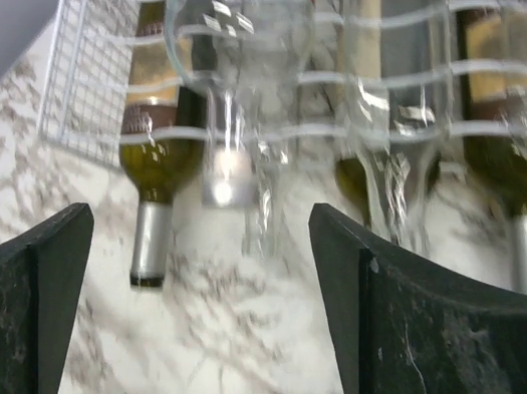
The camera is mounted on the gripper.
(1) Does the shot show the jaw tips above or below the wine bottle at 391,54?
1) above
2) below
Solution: 2) below
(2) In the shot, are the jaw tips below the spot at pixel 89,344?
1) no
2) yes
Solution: 1) no
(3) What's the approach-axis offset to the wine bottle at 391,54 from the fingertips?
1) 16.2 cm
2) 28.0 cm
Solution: 1) 16.2 cm
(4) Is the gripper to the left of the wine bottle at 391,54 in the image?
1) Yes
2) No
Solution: 1) Yes
